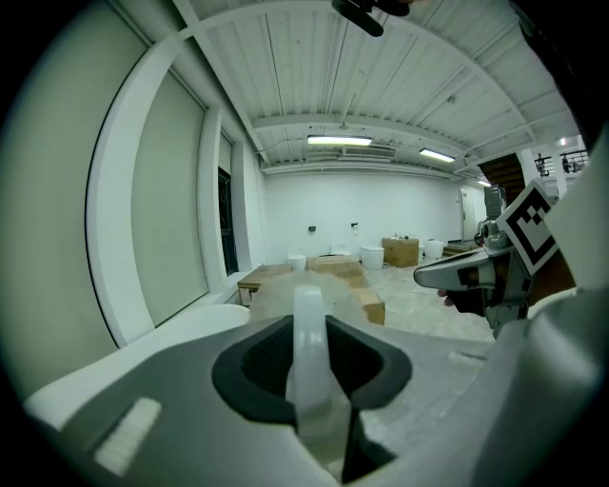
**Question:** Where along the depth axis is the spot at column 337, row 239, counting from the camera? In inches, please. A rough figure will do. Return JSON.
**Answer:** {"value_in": 138}

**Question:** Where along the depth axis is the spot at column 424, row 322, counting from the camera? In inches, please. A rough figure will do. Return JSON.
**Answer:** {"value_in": 42}

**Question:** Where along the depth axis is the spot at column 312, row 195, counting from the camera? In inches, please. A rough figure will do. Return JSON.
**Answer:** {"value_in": 135}

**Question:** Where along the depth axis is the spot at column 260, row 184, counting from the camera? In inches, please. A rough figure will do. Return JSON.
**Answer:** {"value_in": 113}

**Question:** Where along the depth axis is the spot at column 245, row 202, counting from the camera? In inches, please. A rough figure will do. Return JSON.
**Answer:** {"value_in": 80}

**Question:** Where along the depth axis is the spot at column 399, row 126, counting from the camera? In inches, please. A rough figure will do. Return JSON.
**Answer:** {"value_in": 72}

